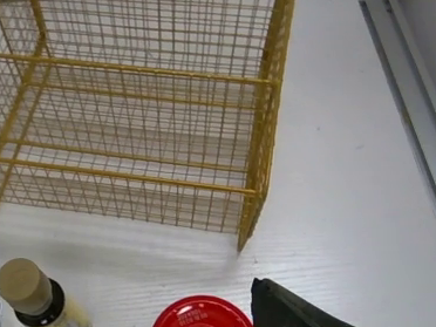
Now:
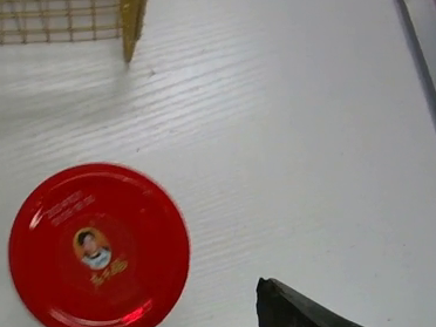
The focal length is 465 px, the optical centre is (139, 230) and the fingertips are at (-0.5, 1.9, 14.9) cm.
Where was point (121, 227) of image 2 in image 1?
out of view
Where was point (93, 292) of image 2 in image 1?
out of view
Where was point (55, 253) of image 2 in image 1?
out of view
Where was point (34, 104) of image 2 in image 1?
[168, 265]
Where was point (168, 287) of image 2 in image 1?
out of view
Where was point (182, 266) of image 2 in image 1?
out of view
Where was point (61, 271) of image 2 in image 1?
out of view
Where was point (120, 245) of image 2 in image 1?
out of view
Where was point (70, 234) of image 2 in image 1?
out of view
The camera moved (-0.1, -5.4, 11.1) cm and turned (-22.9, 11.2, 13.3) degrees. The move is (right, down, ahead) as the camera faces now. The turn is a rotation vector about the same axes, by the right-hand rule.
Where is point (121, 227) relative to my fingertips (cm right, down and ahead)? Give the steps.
Match in image 1: out of view, so can't triangulate
Depth: about 16.8 cm
Right of the camera = (x - centre x) * depth / focal length = (121 - 139) * 16.8 / 465 = -0.7 cm
Down from the camera = (y - centre y) * depth / focal length = (227 - 230) * 16.8 / 465 = -0.1 cm
Offset = (right, down, depth) - fingertips = (-0.7, -0.1, 16.8) - (-0.5, 1.9, 14.9) = (-0.2, -2.0, 1.9) cm
Is that point where the fingertips would close? no
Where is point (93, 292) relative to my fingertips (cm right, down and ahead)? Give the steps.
Match in image 1: out of view, so can't triangulate
Depth: about 16.6 cm
Right of the camera = (x - centre x) * depth / focal length = (93 - 139) * 16.6 / 465 = -1.6 cm
Down from the camera = (y - centre y) * depth / focal length = (292 - 230) * 16.6 / 465 = 2.2 cm
Offset = (right, down, depth) - fingertips = (-1.6, 2.2, 16.6) - (-0.5, 1.9, 14.9) = (-1.1, 0.3, 1.7) cm
Is that point where the fingertips would close? maybe
